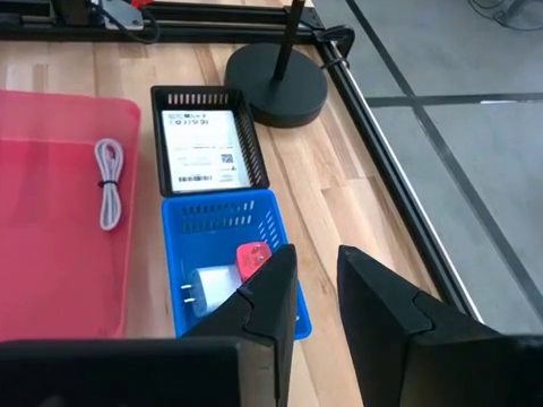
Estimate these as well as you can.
### please estimate depth for the blue basket at (225, 215)
Tell me briefly.
Approximately 39.6 cm.

### Please compute the straight-line distance between the whitish block at (206, 293) and the blue basket at (225, 215). Answer in a sentence.
The distance is about 9.3 cm.

### what is distance of the whitish block at (206, 293) to the camera
Tell me briefly.
33.4 cm from the camera.

### Kindly provide the distance between the spot at pixel (154, 22) and the spot at pixel (196, 130). Tell me briefly.
22.5 cm

### Which is nearer to the camera, would you say: the spot at pixel (320, 96) or the spot at pixel (53, 334)? Answer in a sentence.
The spot at pixel (53, 334) is nearer the lens.

### Camera-wise, the spot at pixel (7, 222) or the spot at pixel (481, 261), which is closer? Answer in a sentence.
The spot at pixel (7, 222) is closest.

